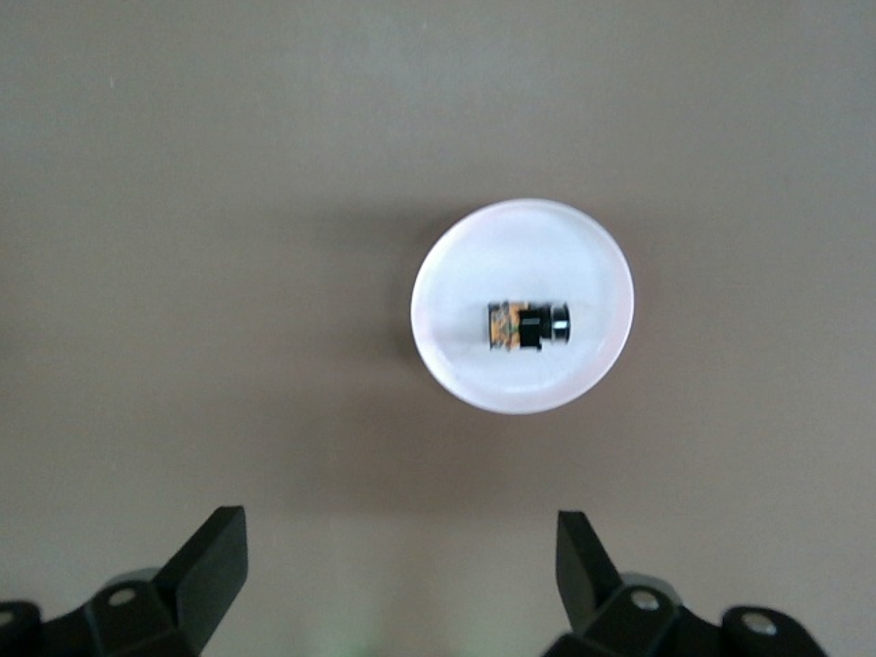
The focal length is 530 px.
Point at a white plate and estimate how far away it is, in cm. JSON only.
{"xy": [524, 249], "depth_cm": 44.0}
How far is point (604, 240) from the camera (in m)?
0.422
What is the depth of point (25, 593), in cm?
56.7
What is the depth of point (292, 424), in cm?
49.8
